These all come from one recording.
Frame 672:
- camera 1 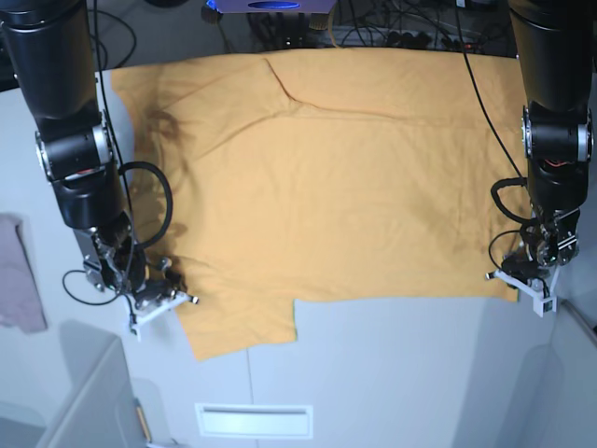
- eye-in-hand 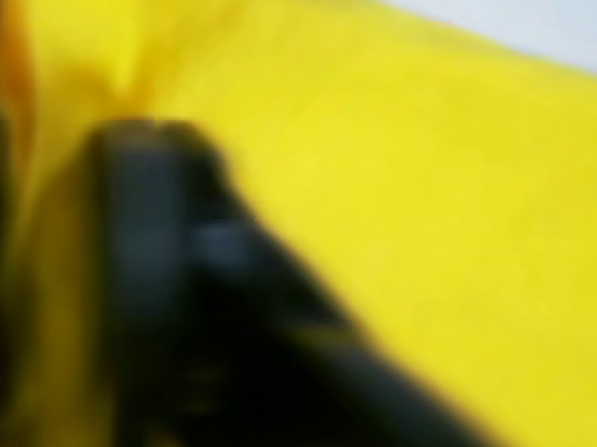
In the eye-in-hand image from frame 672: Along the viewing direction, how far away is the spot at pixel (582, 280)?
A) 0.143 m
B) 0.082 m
A)
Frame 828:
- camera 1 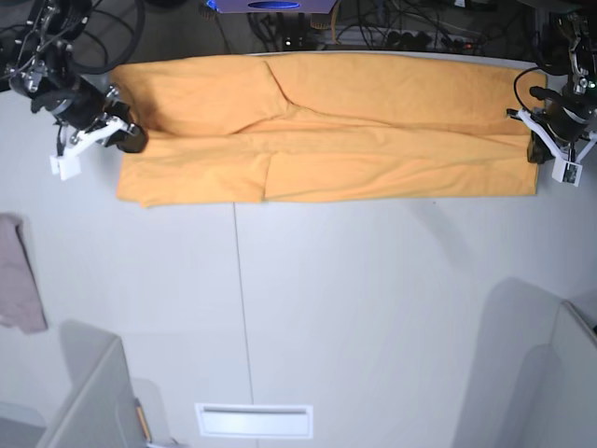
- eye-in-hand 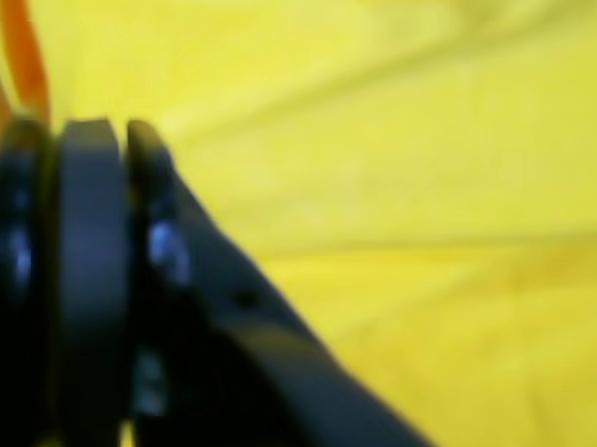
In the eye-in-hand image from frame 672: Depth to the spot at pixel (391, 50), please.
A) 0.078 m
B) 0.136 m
B)
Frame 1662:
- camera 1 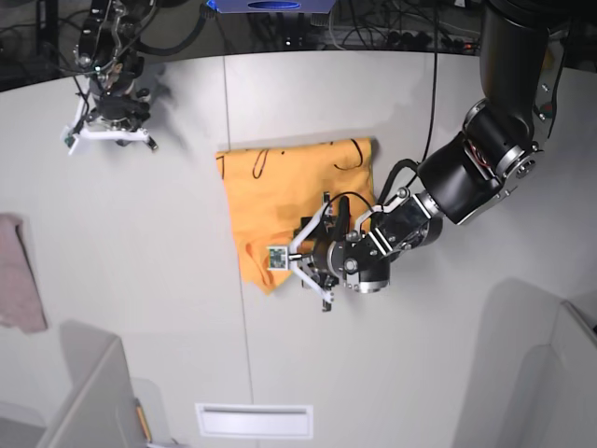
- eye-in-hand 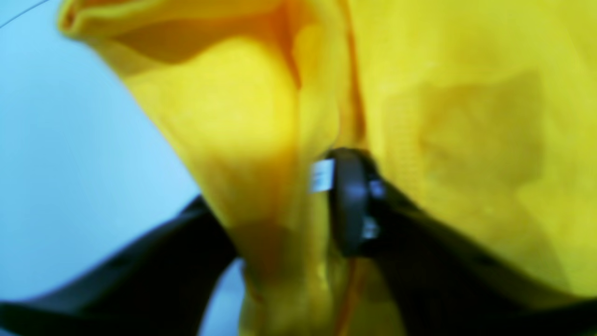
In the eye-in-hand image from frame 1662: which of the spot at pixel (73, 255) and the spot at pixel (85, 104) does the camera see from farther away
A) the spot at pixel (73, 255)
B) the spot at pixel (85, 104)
A)
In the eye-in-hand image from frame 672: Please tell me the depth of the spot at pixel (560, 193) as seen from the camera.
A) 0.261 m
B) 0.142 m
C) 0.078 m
B)
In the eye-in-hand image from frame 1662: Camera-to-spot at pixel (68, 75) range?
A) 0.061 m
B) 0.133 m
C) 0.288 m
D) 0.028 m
B)
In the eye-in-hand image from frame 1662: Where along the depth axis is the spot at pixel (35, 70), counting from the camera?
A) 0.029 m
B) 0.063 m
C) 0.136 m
C)
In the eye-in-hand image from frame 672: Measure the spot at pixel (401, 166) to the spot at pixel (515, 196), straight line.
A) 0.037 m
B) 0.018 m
B)
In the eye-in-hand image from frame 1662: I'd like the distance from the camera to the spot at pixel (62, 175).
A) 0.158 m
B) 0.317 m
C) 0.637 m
A)
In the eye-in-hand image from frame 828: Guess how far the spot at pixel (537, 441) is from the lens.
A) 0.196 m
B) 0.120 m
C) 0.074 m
A)
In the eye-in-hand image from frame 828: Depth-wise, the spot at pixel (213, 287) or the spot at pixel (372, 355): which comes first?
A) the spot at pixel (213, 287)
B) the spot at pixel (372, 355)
A)
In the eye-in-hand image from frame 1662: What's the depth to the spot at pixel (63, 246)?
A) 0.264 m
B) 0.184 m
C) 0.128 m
B)
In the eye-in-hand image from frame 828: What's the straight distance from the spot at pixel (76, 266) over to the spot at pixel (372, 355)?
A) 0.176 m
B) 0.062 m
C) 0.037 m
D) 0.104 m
D)
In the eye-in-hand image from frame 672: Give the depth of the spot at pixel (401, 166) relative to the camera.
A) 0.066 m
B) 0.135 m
B)
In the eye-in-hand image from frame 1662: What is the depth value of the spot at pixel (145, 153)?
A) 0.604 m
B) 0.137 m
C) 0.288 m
B)
